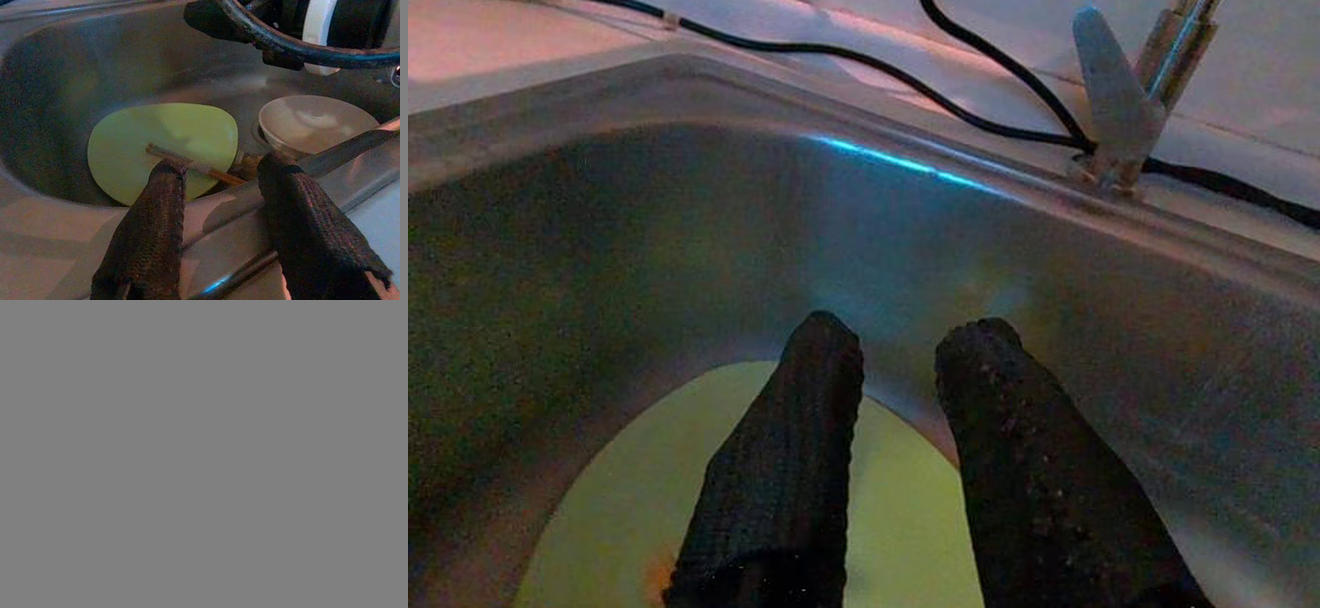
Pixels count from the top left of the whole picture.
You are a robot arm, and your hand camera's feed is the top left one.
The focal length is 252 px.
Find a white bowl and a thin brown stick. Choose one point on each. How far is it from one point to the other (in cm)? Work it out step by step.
White bowl: pixel (312, 122), depth: about 40.0 cm
Thin brown stick: pixel (193, 165), depth: about 34.7 cm
Gap across the image: about 19.9 cm
Depth gap = 40.0 - 34.7 = 5.3 cm
Straight-line distance = sqrt(gap across the image^2 + depth gap^2) = sqrt(19.9^2 + 5.3^2) = 20.6 cm
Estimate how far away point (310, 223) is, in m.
0.064
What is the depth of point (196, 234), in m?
0.092
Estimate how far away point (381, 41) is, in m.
0.127
